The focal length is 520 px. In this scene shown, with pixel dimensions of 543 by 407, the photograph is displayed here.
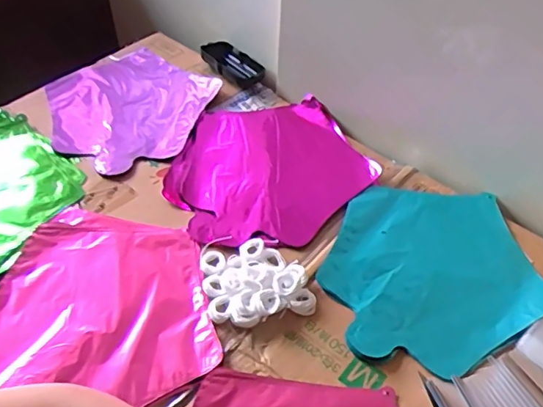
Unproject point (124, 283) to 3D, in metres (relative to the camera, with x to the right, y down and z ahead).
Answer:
(-0.149, 0.081, 0.522)

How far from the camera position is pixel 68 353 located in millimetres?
473

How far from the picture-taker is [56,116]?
0.690 meters

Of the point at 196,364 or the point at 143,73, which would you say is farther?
the point at 143,73

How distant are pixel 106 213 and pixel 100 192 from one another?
3.3 centimetres

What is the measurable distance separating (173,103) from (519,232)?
1.553 ft

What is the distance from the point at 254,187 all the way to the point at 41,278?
25.2cm

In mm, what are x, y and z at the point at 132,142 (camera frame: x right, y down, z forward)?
(-178, -78, 663)

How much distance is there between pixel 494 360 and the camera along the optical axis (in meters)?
0.483

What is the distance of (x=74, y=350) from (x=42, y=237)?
0.139m

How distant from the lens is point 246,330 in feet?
1.621

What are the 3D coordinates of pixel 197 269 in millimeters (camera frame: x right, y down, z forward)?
(-77, 69, 536)

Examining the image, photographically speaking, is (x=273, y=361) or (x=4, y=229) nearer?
(x=273, y=361)

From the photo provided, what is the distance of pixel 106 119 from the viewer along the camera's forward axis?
0.713 meters

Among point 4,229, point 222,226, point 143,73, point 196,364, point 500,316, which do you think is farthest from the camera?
point 143,73

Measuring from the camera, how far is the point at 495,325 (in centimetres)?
51.2

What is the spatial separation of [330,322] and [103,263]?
0.242 meters

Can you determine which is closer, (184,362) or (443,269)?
(184,362)

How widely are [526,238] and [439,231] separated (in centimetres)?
10.8

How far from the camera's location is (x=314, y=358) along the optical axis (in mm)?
480

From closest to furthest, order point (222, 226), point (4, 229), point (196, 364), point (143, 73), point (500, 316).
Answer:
1. point (196, 364)
2. point (500, 316)
3. point (222, 226)
4. point (4, 229)
5. point (143, 73)

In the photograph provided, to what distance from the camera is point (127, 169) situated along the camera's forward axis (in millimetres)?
624

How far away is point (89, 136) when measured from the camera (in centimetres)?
68.7
